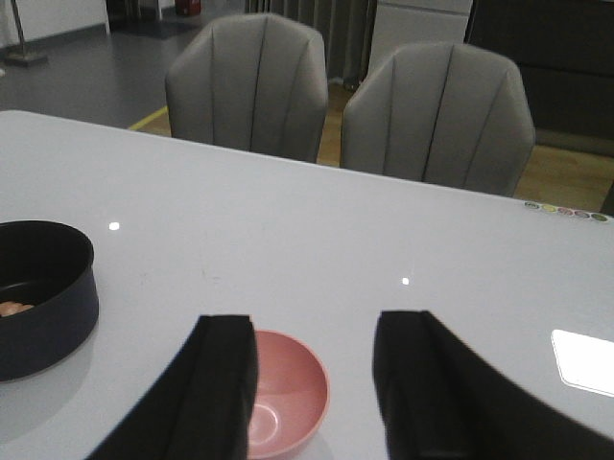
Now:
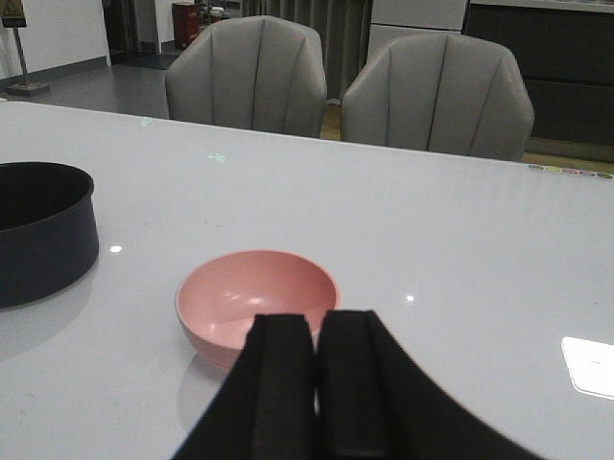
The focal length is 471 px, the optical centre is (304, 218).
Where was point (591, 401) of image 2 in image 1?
out of view
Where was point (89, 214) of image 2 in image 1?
[89, 283]
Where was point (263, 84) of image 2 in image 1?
[264, 87]
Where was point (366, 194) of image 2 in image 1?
[362, 237]
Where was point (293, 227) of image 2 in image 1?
[288, 280]
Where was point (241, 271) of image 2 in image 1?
hidden
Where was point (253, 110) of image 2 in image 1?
[253, 117]
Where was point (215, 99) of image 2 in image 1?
[215, 100]
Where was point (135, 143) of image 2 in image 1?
[135, 167]
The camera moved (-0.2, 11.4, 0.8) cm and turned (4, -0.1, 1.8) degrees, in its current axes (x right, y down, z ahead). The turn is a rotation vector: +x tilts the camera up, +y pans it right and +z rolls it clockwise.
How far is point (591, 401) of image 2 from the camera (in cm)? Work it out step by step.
Same point in image 1: out of view, so can't triangulate
Estimated depth ~ 38.1 cm
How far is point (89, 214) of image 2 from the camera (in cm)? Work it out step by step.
Same point in image 1: (89, 283)
Lens distortion: small
Corrected for the turn = (89, 283) rotated by (-4, 0.1, -1.8) degrees = (90, 324)
Disparity in y = 324 - 214 = 110 px
Pixels from centre = 324 - 218 = 106 px
Depth = (focal length * move down - pixels from centre * move ahead) / disparity = (471 * 11.4 - 106 * 0.8) / 110 = (5369.4 - 84.8) / 110 = 5284.6 / 110 = 48.0 cm
